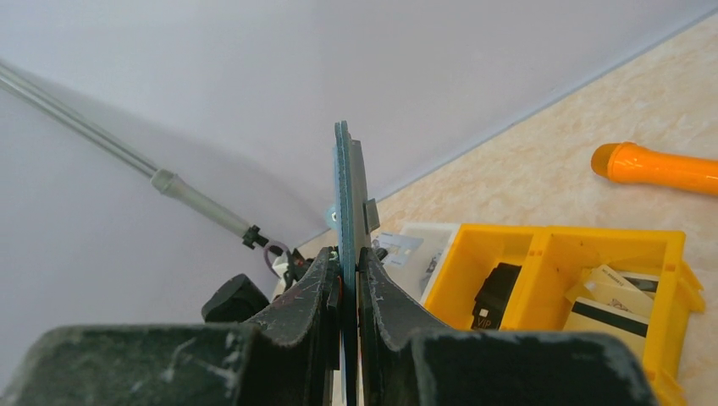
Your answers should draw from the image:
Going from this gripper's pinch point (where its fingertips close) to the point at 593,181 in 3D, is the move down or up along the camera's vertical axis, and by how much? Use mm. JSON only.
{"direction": "up", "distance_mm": 52}

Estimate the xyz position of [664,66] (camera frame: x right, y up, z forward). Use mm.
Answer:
(424, 194, 503)

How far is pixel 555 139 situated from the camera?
22.58 inches

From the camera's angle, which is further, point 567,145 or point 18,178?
point 18,178

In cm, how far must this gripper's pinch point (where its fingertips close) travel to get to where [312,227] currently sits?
91.3

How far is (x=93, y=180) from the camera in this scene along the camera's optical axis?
860mm

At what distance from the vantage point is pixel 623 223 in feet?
1.371

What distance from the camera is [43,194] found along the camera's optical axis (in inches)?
30.70

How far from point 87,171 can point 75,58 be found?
0.254m

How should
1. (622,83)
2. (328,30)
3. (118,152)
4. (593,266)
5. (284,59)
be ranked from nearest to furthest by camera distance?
(593,266) → (622,83) → (328,30) → (284,59) → (118,152)

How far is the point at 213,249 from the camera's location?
100.5 centimetres

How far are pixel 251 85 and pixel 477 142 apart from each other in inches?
18.50

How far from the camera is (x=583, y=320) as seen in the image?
14.51 inches

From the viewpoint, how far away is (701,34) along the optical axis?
0.491 meters

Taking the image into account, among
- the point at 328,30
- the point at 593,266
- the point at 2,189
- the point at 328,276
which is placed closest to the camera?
the point at 328,276

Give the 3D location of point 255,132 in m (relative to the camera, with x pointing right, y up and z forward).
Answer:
(-0.236, 0.166, 0.832)

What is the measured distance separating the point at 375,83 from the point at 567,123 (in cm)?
33.7

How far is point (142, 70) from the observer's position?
75.4cm

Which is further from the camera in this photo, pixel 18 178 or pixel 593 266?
pixel 18 178

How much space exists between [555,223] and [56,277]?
923mm

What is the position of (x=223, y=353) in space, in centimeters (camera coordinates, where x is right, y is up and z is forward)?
(-1.2, -1.3, 3.2)

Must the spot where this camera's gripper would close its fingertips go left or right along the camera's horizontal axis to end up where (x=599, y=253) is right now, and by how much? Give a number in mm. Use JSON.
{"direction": "right", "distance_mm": 250}

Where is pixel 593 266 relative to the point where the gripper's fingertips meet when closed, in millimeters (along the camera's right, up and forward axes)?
(258, -46, 246)

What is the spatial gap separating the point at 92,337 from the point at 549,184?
23.00 inches

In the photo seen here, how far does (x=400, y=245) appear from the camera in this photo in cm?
59.8

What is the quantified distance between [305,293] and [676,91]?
59.0 cm

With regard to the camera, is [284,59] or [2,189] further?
[2,189]
